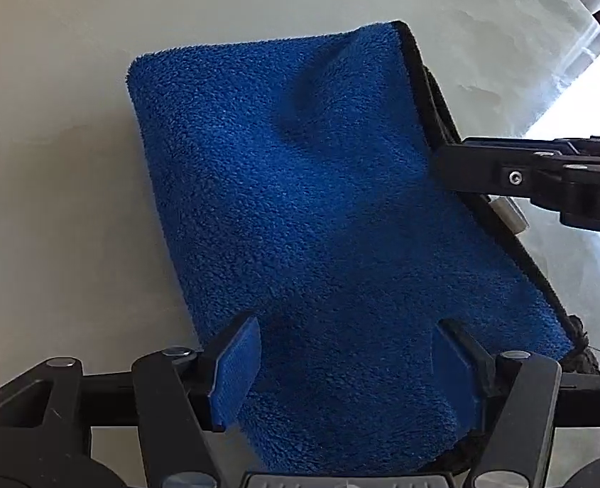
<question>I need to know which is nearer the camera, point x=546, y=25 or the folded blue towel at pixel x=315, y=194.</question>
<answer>the folded blue towel at pixel x=315, y=194</answer>
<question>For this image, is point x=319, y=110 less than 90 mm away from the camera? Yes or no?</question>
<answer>no</answer>
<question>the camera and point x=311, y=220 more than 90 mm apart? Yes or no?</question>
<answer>yes</answer>
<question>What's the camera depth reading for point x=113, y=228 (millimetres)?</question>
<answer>188 mm</answer>
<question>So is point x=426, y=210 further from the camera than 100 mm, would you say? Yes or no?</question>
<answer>yes</answer>
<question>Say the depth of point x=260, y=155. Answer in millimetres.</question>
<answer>186 mm</answer>
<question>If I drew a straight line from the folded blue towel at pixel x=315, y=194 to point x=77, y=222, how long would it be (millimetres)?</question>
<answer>89 mm</answer>
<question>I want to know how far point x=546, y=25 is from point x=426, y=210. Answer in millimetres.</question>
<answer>270 mm</answer>
